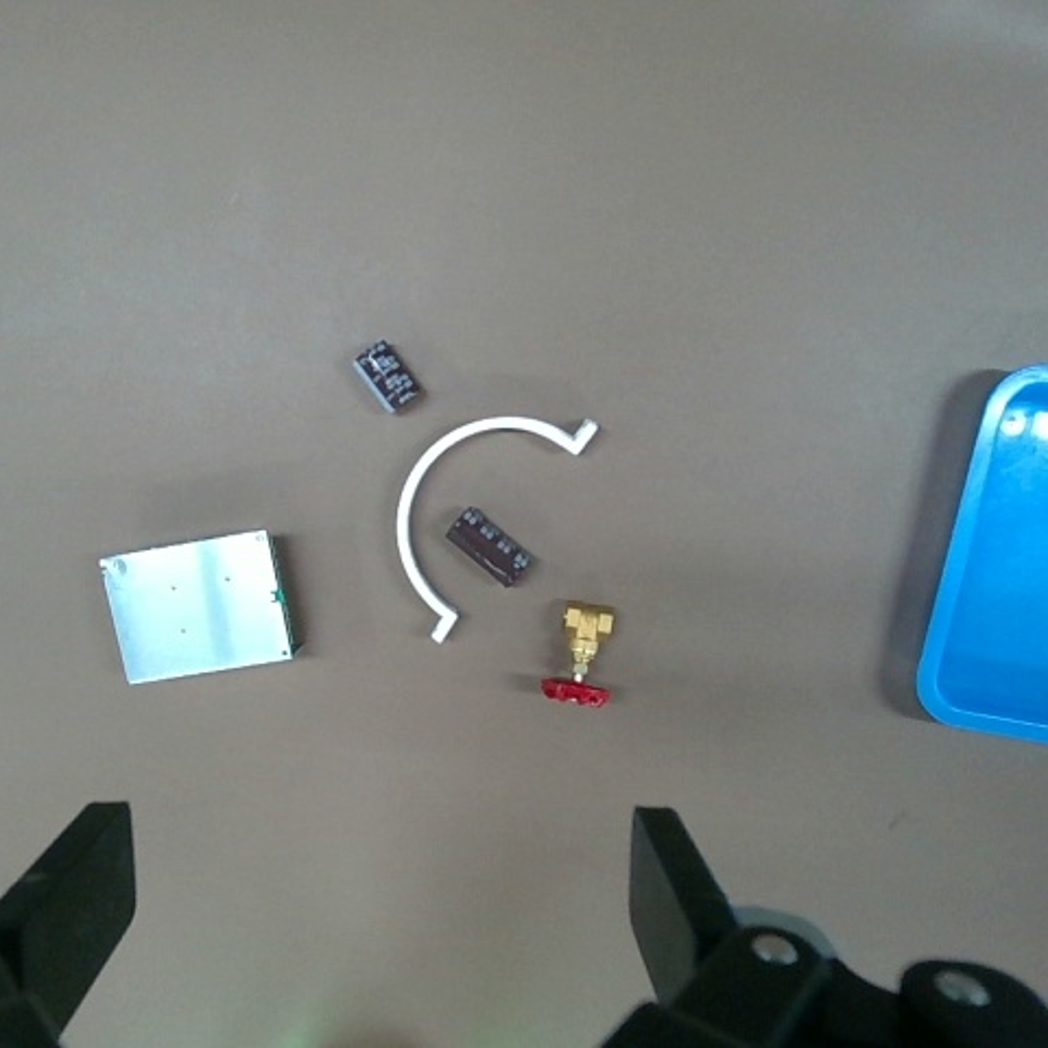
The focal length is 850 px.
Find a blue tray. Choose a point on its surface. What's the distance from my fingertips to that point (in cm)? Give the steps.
Where the fingertips would meet: at (381, 853), depth ~ 16.4 cm
Blue tray: at (1027, 632), depth ~ 63.1 cm
Forward = object depth - fingertip depth = 63.1 - 16.4 = 46.7 cm
Right of the fingertips ~ 45.6 cm
Down from the fingertips ~ 1.2 cm
Straight-line distance = sqrt(forward**2 + right**2 + down**2) = sqrt(46.7**2 + 45.6**2 + 1.2**2) = 65.3 cm
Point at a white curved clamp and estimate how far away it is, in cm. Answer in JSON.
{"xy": [518, 424], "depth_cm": 62.2}
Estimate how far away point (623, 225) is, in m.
0.614
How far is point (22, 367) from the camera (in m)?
0.653
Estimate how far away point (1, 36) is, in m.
0.621
